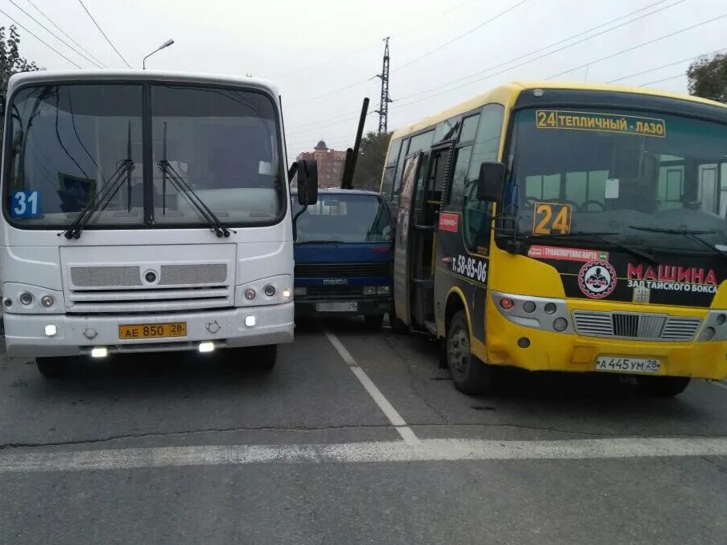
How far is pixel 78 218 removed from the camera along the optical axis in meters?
5.78

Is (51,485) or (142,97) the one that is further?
(142,97)

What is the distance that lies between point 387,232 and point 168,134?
470cm

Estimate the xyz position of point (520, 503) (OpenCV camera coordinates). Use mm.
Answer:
(944, 1389, 4213)

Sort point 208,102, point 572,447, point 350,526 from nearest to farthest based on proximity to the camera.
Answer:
point 350,526 → point 572,447 → point 208,102

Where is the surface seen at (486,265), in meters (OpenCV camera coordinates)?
(1.03, -0.06, 5.89)

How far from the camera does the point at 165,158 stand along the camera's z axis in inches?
238

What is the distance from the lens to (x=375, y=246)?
390 inches

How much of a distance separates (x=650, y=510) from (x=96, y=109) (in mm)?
5254

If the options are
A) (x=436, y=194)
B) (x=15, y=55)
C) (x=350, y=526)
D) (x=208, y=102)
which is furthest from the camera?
(x=15, y=55)

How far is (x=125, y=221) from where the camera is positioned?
232 inches

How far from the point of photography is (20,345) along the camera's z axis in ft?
18.9

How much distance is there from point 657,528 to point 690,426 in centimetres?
235

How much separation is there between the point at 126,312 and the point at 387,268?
4670mm

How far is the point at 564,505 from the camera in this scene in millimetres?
4216

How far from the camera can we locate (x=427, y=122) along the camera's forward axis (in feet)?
30.9

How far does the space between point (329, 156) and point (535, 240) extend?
51.7 metres

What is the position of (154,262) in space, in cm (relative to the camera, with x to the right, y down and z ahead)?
(-176, -9, 586)

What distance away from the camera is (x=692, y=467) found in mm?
4962

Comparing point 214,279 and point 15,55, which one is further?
point 15,55

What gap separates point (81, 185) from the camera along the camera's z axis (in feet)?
19.4

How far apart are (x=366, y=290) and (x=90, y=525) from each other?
6225 mm

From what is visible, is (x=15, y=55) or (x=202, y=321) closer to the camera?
(x=202, y=321)
